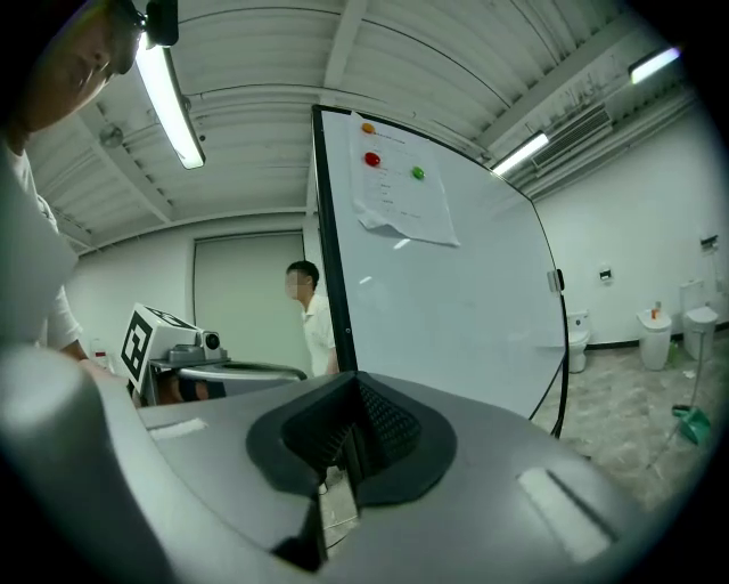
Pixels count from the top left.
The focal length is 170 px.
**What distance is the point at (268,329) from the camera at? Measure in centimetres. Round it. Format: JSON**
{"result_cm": 204}

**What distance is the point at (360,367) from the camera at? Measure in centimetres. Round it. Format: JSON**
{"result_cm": 20}

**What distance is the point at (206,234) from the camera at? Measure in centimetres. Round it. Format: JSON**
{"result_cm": 179}

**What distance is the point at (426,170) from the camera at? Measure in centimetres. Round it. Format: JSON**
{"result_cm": 33}

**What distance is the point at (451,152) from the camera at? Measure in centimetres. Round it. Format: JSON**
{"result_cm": 41}

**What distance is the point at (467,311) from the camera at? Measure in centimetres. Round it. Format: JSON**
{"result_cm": 28}

